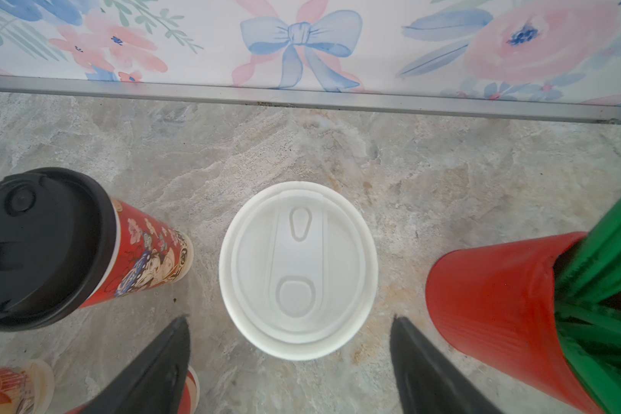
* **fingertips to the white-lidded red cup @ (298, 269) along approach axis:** 4 cm
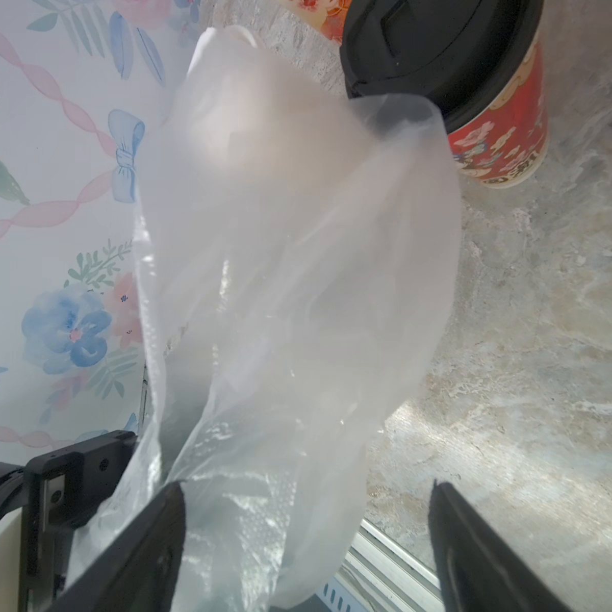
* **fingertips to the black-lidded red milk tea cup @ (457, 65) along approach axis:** 10 cm
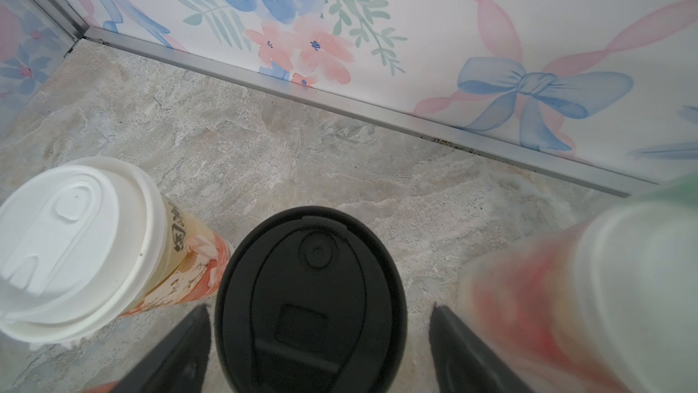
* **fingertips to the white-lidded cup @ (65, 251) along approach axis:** 3 cm
